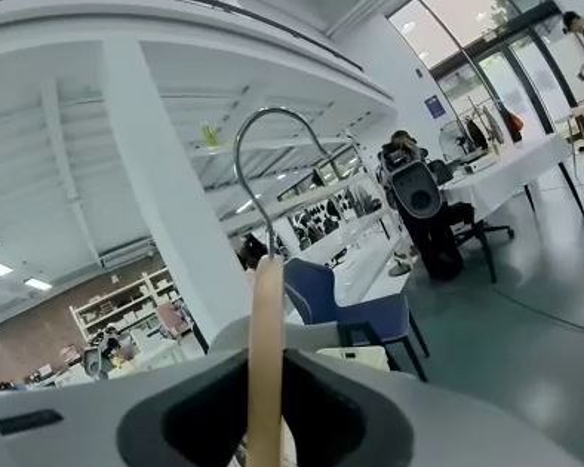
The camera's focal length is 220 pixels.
Query: Which of pixel (298, 52) and pixel (215, 226) is at the front, depth-wise?
Result: That's pixel (215, 226).
Query: Pixel (476, 283) closer than 30 inches to the lens? Answer yes or no.
Result: no
Query: Pixel (374, 269) is less than 110 inches from camera, true? Answer yes or no.
Result: yes
Query: Which of the two, pixel (316, 347) or pixel (141, 61), is further from the camera?
Result: Pixel (141, 61) is deeper.
Query: How much distance separates the camera from pixel (363, 328) in inches?
Result: Maybe 25.6 inches.
Query: Kindly provide the distance between pixel (316, 347) and pixel (476, 283). (Unit: inches)
Result: About 59.1 inches apart.
